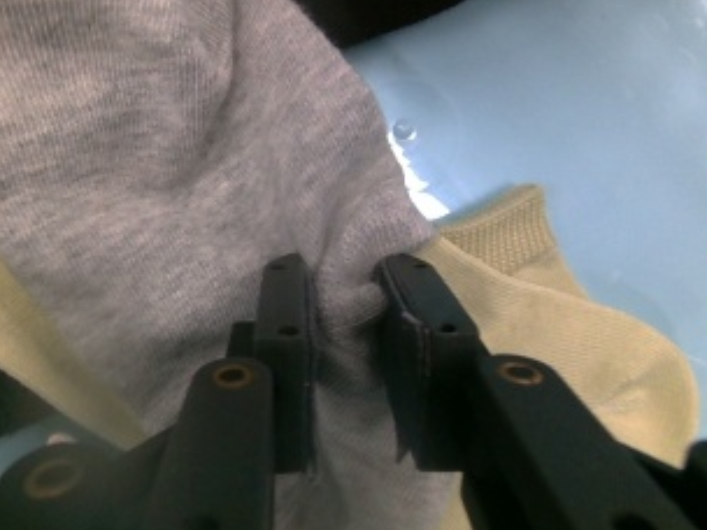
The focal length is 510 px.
What's the camera's distance to point 10,61 (cm)?
approx. 7.1 cm
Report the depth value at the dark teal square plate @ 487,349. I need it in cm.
This image doesn't seem to have a dark teal square plate in it.
